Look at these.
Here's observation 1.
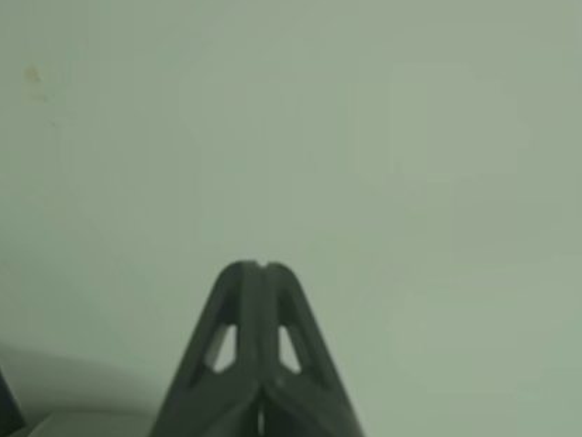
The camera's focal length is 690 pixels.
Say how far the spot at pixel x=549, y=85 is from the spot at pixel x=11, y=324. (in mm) About 554 mm
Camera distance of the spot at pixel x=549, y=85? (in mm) About 545 mm
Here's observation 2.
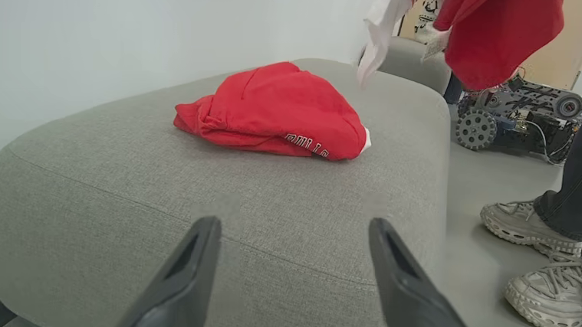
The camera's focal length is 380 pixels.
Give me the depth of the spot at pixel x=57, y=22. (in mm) About 536 mm
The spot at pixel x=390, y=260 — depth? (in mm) About 96 mm
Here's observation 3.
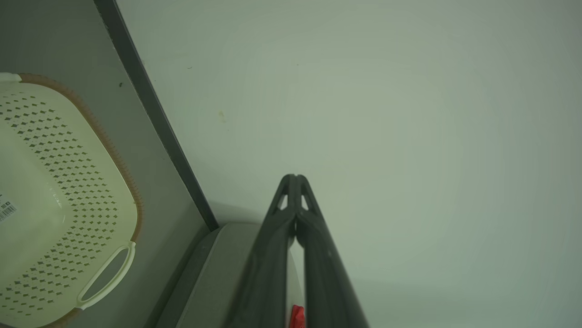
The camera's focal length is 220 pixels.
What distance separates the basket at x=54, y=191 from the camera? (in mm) About 358 mm
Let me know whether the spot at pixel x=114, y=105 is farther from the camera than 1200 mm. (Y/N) N
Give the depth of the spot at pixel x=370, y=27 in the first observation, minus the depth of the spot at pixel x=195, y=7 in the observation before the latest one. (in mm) -278 mm
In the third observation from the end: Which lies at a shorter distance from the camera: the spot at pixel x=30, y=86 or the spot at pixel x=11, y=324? The spot at pixel x=30, y=86
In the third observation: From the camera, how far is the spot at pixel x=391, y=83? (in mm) About 466 mm
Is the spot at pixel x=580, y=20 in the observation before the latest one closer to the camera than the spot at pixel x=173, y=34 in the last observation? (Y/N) N
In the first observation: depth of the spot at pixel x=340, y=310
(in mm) About 662 mm
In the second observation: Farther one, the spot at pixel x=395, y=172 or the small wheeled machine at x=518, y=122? The small wheeled machine at x=518, y=122
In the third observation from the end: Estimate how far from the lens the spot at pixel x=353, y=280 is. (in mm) About 649 mm
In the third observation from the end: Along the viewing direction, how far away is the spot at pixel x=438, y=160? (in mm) About 583 mm
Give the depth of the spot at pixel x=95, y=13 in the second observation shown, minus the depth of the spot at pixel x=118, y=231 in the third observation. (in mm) 197 mm
